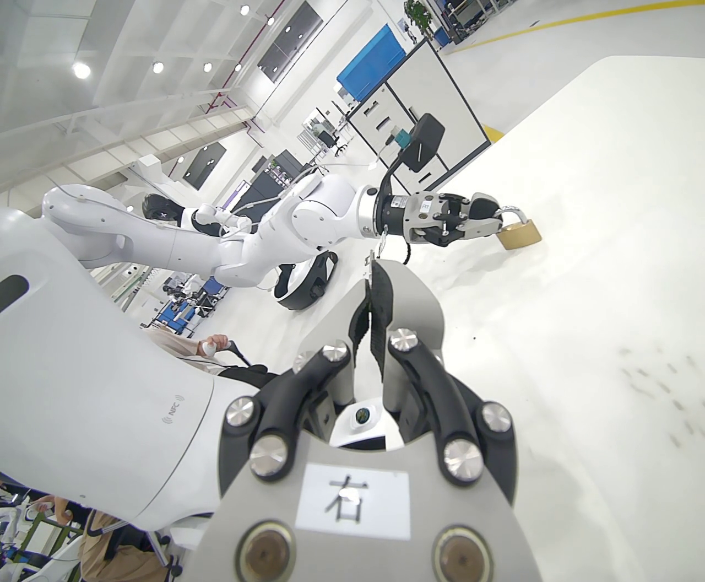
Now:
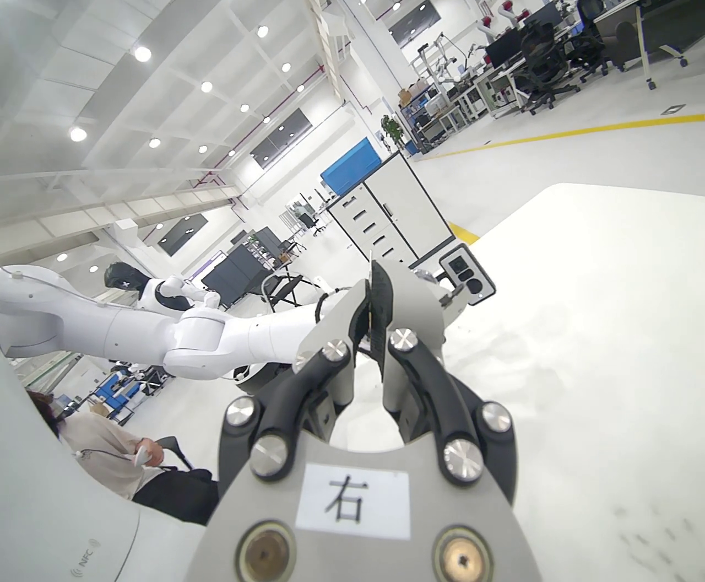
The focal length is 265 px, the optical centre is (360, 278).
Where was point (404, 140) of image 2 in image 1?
[433, 27]
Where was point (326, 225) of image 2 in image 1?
[348, 142]
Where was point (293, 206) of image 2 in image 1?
[311, 124]
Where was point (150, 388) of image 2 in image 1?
[204, 311]
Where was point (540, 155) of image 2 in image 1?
[596, 37]
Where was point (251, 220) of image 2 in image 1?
[269, 144]
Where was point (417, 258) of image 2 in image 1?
[447, 169]
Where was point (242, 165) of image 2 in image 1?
[251, 80]
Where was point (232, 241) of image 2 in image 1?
[254, 169]
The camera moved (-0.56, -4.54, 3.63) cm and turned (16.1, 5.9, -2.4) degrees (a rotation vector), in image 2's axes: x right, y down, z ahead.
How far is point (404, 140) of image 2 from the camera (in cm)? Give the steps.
Match in image 1: (433, 27)
Lens distortion: too large to triangulate
Depth: about 651.3 cm
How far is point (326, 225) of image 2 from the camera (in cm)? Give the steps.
Match in image 1: (348, 142)
Lens distortion: small
Without the rotation = (348, 142) rotated by (-16.1, -5.9, 2.4) degrees = (326, 225)
Disparity in x = 326 - 326 = 0 px, too small to triangulate
Depth: about 664.4 cm
